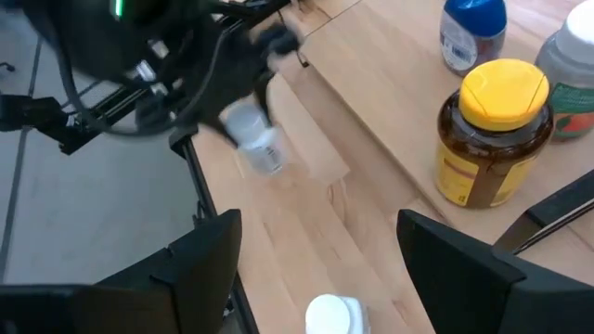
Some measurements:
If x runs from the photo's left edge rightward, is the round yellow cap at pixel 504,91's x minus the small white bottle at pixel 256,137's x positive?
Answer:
Yes.
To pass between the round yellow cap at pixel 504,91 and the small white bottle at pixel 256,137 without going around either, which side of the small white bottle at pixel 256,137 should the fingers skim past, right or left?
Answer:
Right.
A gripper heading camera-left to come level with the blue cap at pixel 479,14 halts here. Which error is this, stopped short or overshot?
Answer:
Overshot.
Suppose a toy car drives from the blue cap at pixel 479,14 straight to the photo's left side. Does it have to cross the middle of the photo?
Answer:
Yes.
